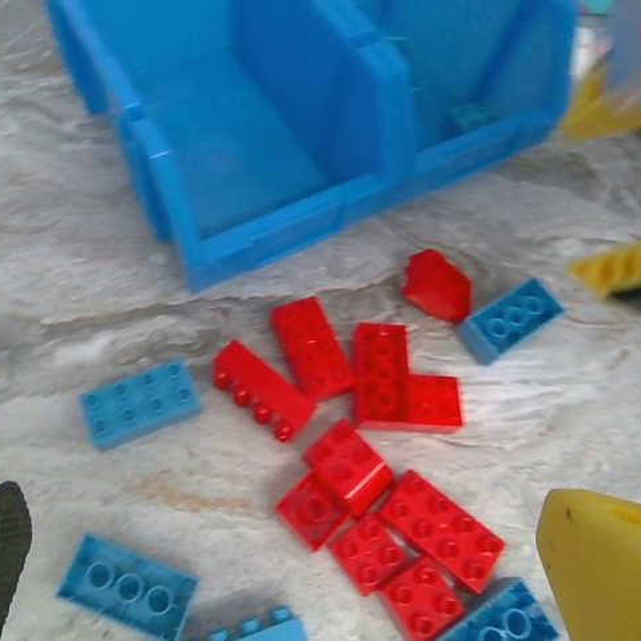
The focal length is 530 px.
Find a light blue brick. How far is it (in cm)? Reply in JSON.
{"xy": [114, 581], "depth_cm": 26.2}
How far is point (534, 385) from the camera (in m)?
0.344
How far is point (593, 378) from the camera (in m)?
0.349
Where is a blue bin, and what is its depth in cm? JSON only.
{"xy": [274, 120], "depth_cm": 42.7}
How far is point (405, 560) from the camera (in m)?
0.285
